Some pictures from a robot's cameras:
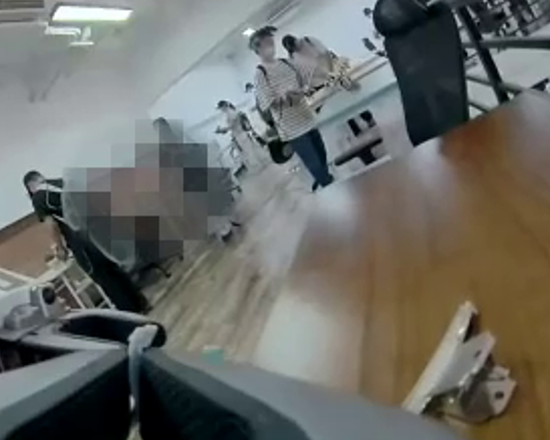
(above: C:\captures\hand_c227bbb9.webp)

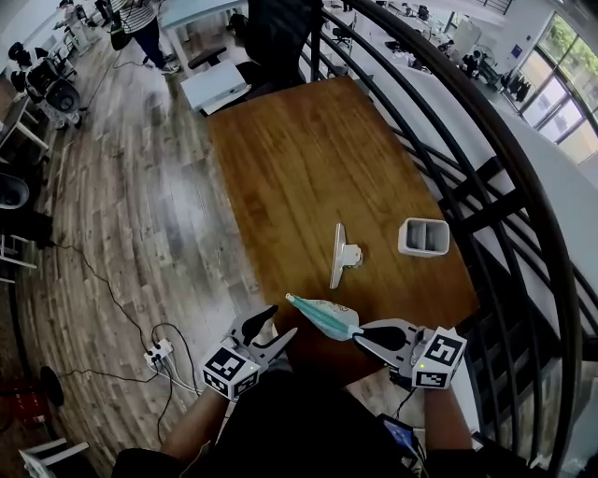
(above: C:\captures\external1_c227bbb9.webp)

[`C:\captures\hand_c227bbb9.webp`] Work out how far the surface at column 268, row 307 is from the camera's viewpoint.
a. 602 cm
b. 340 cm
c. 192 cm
c.
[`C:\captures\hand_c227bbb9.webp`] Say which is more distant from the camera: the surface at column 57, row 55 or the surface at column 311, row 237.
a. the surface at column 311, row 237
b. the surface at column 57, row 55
b.
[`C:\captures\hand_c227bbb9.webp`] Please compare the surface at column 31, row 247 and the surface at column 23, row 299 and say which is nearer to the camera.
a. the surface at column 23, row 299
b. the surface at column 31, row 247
a.
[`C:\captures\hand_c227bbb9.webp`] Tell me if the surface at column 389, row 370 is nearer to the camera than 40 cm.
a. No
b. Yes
b.
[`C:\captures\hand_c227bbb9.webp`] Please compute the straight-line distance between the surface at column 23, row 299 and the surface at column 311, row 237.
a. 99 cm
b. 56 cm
b.
